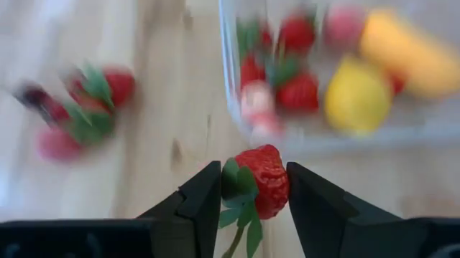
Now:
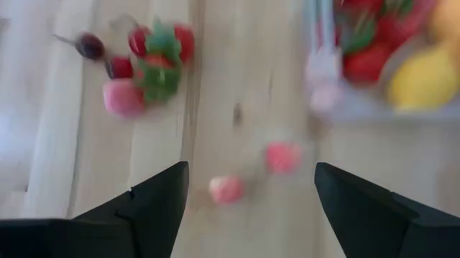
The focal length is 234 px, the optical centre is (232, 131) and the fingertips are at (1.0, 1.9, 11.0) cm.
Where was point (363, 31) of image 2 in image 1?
[285, 63]
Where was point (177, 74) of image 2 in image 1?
[112, 117]
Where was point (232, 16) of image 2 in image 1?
[174, 60]
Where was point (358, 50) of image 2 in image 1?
[285, 82]
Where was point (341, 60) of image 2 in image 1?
[271, 93]
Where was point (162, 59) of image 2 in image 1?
[96, 103]
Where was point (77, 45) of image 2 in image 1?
[17, 95]
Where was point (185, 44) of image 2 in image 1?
[120, 87]
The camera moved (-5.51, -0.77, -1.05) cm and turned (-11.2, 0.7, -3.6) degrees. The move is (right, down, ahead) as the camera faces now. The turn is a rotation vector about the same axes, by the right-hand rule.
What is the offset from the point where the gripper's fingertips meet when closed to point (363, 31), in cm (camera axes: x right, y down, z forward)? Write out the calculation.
In image 1: (285, 63)
Lens distortion: small
With the camera's turn undone = (285, 63) rotated by (11.2, -0.7, 3.6) degrees = (292, 14)
Shift in x = 292 − 363 = -71 px
Pixels from centre = 292 − 232 = 60 px
Depth = (focal length × move right − pixels from centre × move ahead) / shift = (234 × (-5.51) − 60 × (-1.05)) / (-71) = (-1289.34 − (-63)) / (-71) = -1226.34 / (-71) = 17.3 cm
Right of the camera ≈ 9.9 cm
Down from the camera ≈ -7.5 cm
Offset = (right, down, depth) − fingertips = (9.9, -7.5, 17.3) − (1.0, 1.9, 11.0) = (8.9, -9.4, 6.3) cm
If I closed now, would that point be between the fingertips? no
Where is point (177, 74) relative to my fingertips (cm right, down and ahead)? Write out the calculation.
In image 1: (112, 117)
Lens distortion: small
With the camera's turn undone = (112, 117) rotated by (11.2, -0.7, 3.6) degrees = (107, 62)
Shift in x = 107 − 177 = -70 px
Pixels from centre = 107 − 232 = -125 px
Depth = (focal length × move right − pixels from centre × move ahead) / shift = (234 × (-5.51) − (-125) × (-1.05)) / (-70) = (-1289.34 − 131.25) / (-70) = -1420.59 / (-70) = 20.3 cm
Right of the camera = (x − centre x) × depth / focal length = (177 − 232) × 20.3 / 234 = -4.8 cm
Down from the camera = (y − centre y) × depth / focal length = (74 − 131) × 20.3 / 234 = -4.9 cm
Offset = (right, down, depth) − fingertips = (-4.8, -4.9, 20.3) − (1.0, 1.9, 11.0) = (-5.8, -6.8, 9.3) cm
If I closed now, would that point be between the fingertips? no
